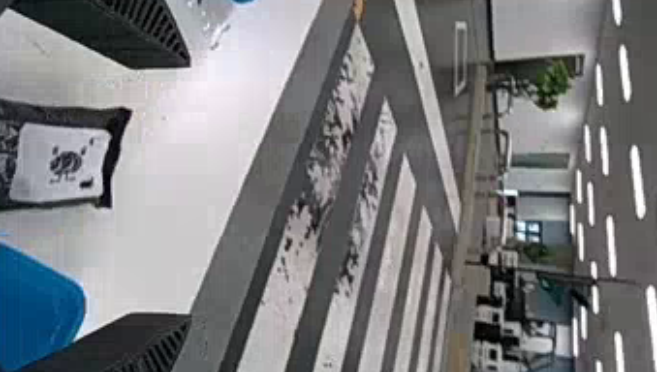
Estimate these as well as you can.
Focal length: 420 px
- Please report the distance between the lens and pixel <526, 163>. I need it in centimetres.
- 1193 cm or so.
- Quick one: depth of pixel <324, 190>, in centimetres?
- 245 cm, roughly.
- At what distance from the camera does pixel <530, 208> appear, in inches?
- The depth is 464 in.
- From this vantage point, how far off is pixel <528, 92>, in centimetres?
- Its depth is about 898 cm.
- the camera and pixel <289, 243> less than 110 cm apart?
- Nope.
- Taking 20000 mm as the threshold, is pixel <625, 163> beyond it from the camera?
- Nope.
